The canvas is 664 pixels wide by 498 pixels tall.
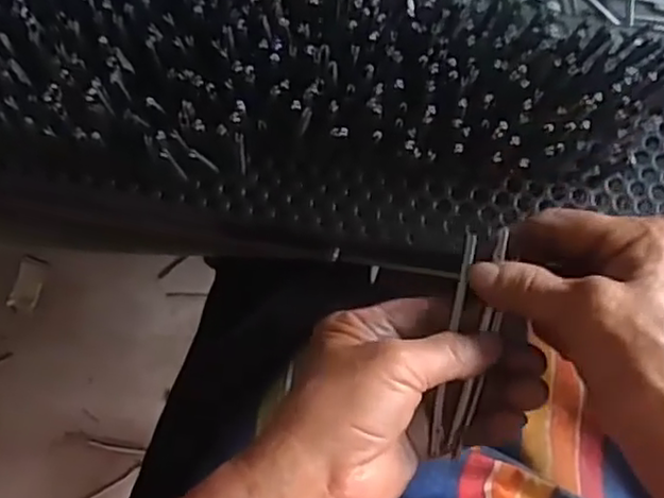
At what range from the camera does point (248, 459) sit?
28.2 centimetres

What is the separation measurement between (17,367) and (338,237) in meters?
0.727

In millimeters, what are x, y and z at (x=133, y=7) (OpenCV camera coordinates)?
(-93, -113, 347)

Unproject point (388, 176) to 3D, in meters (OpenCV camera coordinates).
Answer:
(0.030, -0.037, 0.382)

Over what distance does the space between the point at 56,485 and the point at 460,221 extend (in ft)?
2.537

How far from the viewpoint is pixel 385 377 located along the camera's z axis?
0.287 m

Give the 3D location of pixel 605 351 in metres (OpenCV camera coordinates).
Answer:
(0.112, 0.043, 0.286)

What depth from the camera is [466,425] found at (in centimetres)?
32.6

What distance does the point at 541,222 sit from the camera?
324mm

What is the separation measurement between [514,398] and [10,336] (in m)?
0.814

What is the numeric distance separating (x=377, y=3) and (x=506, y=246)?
0.134m

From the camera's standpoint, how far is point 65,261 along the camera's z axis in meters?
0.966

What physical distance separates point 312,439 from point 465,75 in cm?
19.3

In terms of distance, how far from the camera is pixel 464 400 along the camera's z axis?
1.082 feet

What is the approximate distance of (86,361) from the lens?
956 millimetres

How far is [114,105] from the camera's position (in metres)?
0.348

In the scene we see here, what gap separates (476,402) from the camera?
1.078 ft
